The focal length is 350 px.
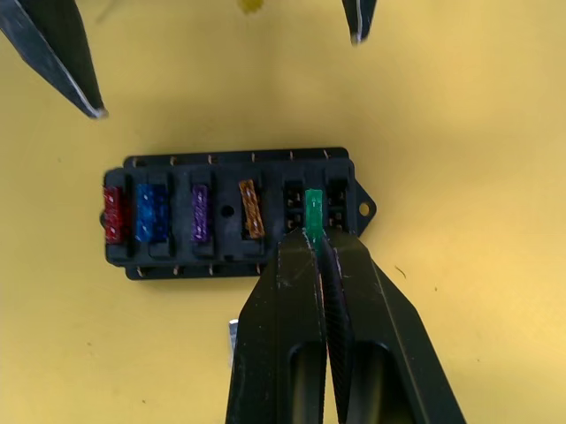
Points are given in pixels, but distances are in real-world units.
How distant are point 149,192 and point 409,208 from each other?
0.10 metres

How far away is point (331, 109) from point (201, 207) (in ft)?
0.22

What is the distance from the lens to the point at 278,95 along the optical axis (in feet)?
0.48

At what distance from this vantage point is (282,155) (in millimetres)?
138

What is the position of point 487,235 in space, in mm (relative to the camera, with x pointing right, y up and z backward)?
(84, -10, -141)

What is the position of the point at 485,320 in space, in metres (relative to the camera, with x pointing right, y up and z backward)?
(0.082, -0.044, -0.139)

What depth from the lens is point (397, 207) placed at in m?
0.14

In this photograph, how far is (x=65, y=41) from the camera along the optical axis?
0.09 m

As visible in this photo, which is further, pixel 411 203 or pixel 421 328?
pixel 411 203

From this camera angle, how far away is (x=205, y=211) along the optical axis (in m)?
0.13

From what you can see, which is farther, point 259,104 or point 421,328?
point 259,104

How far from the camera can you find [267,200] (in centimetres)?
13.0

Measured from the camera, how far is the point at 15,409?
0.14m

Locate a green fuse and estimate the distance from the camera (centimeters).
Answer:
(311, 210), 10.4 centimeters

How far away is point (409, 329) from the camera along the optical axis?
6.2 centimetres

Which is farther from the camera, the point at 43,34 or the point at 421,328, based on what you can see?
the point at 43,34

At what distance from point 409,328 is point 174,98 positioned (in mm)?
129

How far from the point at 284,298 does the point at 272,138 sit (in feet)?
0.31
